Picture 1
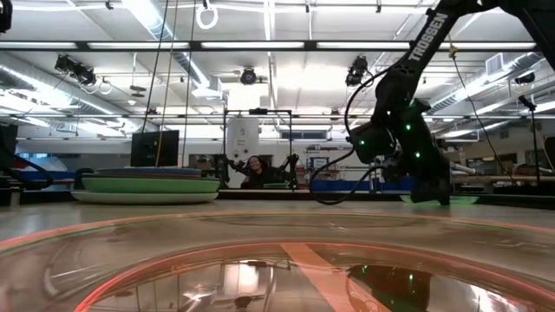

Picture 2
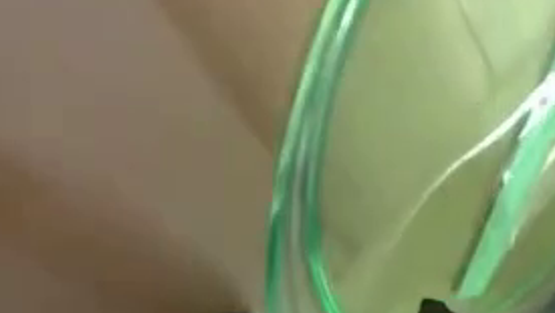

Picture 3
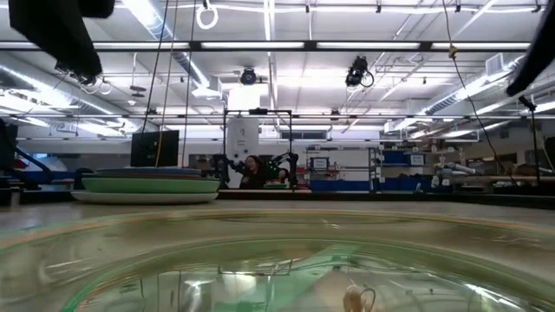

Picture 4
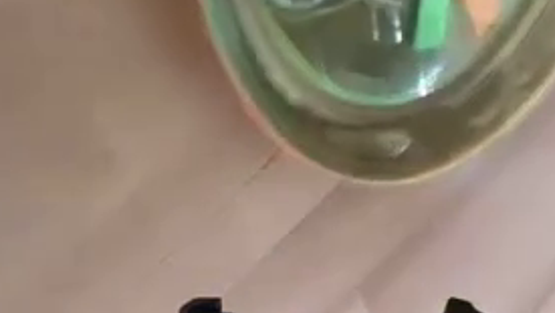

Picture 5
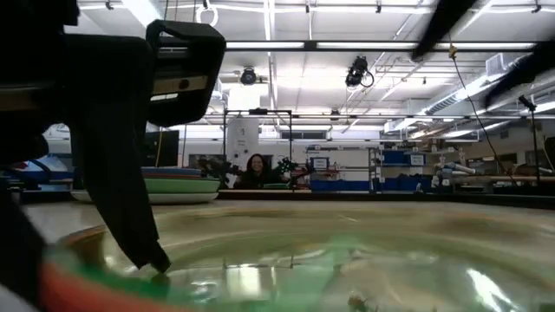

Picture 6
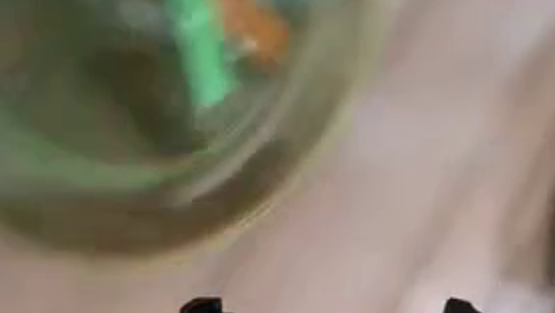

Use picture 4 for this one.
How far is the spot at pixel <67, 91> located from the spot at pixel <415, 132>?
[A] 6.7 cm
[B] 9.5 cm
[B]
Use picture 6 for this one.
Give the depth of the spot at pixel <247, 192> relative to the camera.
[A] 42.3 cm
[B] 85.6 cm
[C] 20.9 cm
[C]
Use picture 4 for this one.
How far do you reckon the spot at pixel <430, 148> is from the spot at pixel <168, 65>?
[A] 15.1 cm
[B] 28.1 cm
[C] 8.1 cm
[C]
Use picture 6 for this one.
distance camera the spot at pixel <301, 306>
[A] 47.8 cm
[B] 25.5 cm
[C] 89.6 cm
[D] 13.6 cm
[B]
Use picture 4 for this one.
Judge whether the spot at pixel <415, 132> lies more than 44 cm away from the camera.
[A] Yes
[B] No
[B]
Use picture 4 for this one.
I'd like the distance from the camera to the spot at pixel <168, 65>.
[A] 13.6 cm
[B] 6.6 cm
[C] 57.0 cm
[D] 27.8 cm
[A]
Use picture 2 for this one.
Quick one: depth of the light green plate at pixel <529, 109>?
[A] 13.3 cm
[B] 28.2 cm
[A]
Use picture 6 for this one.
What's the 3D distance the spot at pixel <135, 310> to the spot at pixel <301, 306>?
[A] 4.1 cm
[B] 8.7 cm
[B]
